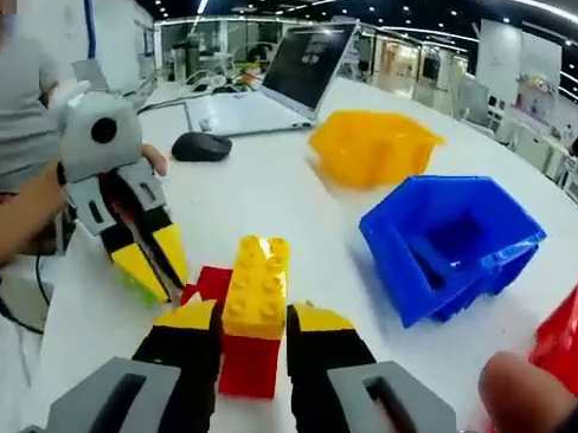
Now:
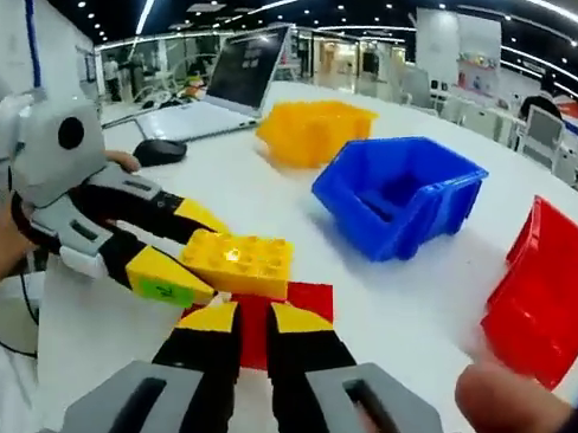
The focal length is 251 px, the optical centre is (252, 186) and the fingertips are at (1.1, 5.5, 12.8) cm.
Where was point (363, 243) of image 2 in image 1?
[402, 305]
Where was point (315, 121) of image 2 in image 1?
[375, 137]
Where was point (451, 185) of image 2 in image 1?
[511, 253]
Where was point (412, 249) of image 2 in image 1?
[452, 314]
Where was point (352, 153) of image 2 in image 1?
[411, 190]
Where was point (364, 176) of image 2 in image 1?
[418, 218]
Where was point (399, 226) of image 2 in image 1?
[448, 297]
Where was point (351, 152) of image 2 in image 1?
[410, 188]
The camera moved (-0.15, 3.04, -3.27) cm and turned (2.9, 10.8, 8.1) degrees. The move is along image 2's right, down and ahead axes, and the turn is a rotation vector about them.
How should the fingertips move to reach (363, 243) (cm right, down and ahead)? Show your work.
In image 1: (402, 305)
Lens distortion: too large to triangulate
Depth by eye ≈ 18.5 cm
Right of the camera ≈ 8.9 cm
Down from the camera ≈ 4.6 cm
From the fingertips = (right, down, depth) − fingertips = (8.9, 4.6, 18.5) − (1.1, 5.5, 12.8) = (7.8, -0.9, 5.7) cm
Between the fingers? no
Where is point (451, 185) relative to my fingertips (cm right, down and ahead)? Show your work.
In image 1: (511, 253)
Lens distortion: too large to triangulate
Depth by eye ≈ 16.1 cm
Right of the camera ≈ 16.7 cm
Down from the camera ≈ -0.1 cm
From the fingertips = (right, down, depth) − fingertips = (16.7, -0.1, 16.1) − (1.1, 5.5, 12.8) = (15.6, -5.6, 3.3) cm
Between the fingers? no
